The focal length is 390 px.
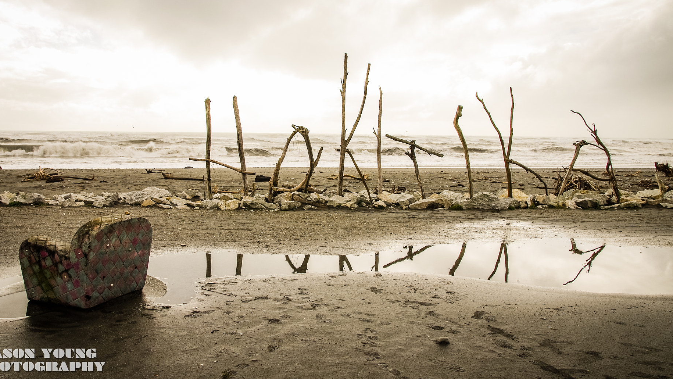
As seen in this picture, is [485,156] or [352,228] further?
[485,156]

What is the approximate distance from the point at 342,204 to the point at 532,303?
5.86m

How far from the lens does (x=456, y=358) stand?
269 centimetres

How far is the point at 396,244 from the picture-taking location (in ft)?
20.0

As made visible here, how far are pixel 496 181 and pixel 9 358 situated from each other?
16376mm

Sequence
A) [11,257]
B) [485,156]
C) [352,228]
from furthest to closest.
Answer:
[485,156], [352,228], [11,257]

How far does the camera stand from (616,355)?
2763mm

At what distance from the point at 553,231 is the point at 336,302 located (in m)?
5.38

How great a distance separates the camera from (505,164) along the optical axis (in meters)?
9.58

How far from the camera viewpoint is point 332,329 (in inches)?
121

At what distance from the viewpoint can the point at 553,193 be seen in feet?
39.4

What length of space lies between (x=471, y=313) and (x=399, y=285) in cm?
88

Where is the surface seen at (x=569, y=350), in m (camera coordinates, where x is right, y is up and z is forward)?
(1.66, -1.15, 2.83)

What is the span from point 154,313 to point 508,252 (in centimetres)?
471

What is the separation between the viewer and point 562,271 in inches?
192

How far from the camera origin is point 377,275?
4482mm

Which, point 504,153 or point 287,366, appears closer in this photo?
point 287,366

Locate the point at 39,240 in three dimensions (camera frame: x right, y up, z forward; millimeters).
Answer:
(-2580, -441, 3331)

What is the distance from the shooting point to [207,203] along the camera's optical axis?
29.7ft

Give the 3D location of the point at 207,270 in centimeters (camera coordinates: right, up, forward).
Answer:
(-153, -96, 460)

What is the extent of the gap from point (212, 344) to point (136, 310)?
0.97m

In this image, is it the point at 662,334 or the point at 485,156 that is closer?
the point at 662,334

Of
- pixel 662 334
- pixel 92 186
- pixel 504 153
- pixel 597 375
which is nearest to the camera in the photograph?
pixel 597 375
